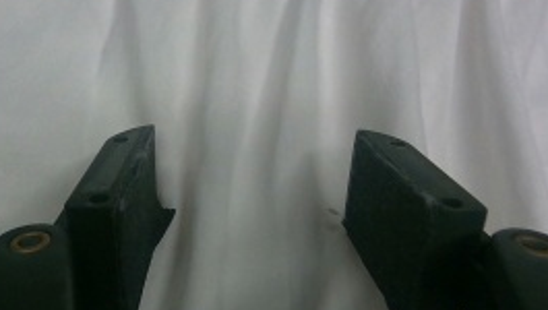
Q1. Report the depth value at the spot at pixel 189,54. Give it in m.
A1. 0.156 meters

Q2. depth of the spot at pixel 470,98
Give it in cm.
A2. 16.6 centimeters

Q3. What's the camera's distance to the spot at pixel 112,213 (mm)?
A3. 71 millimeters

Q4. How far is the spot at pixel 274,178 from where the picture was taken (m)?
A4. 0.129 meters

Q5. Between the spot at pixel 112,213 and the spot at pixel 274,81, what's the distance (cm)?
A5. 9.2 centimeters

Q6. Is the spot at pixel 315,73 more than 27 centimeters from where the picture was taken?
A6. No

